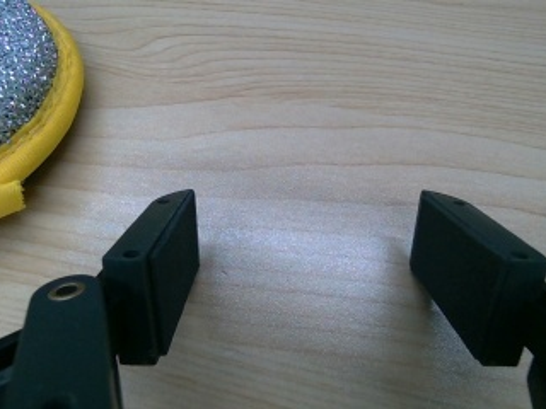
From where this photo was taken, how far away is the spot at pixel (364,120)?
about 13.3 centimetres
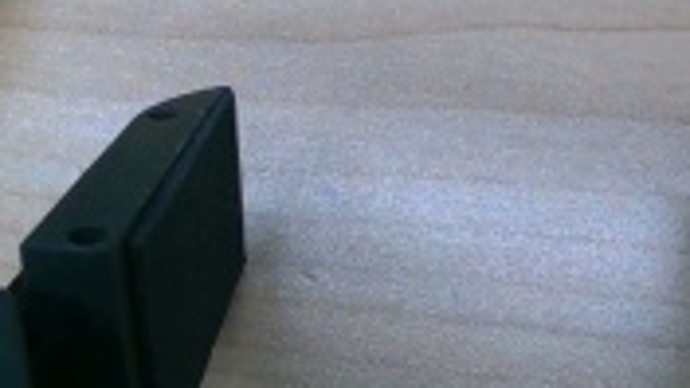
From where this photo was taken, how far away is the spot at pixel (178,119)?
about 8.7 centimetres
